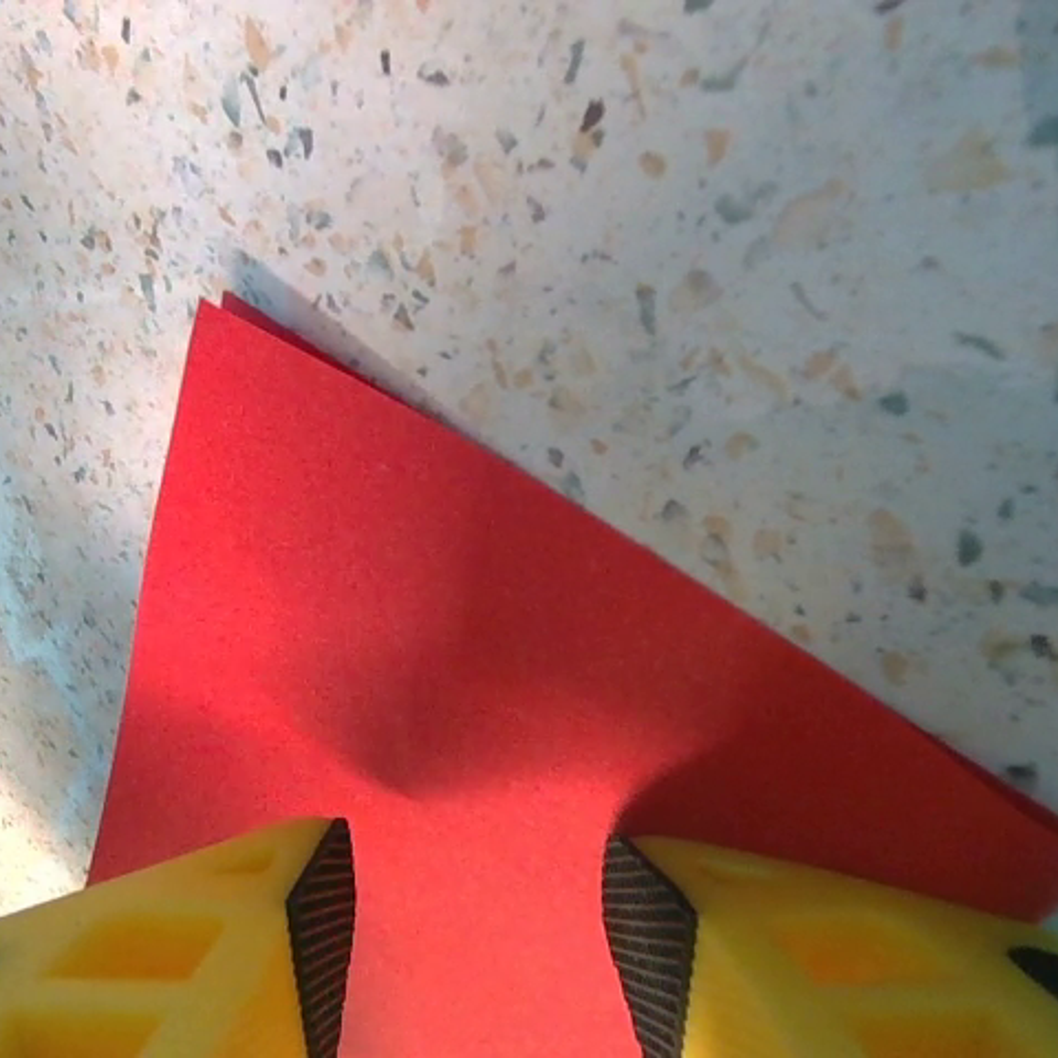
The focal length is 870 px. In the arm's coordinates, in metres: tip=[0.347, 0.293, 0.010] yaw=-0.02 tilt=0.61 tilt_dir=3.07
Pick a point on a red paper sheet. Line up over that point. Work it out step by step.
Red paper sheet: at (393, 638)
Where the gripper would land: (519, 830)
Error right in the picture ≈ -0.016 m
Error up in the picture ≈ 0.020 m
Picture right, in the arm's axes = (cos(yaw), sin(yaw)) = (cos(-0.02), sin(-0.02)) = (1.000, -0.020)
Picture up, in the arm's axes = (-sin(yaw), cos(yaw)) = (0.020, 1.000)
Move = error right × picture right + error up × picture up = -0.016 × (1.000, -0.020) + 0.020 × (0.020, 1.000) = (-0.016, 0.020) m
Goal = tip + move = (0.347, 0.293) + (-0.016, 0.020) = (0.331, 0.313) m
Length of the move = √((-0.016)² + 0.020²) = 0.026 m
Lined up already (within 0.02 m)? 0.026 ≥ 0.02, so no
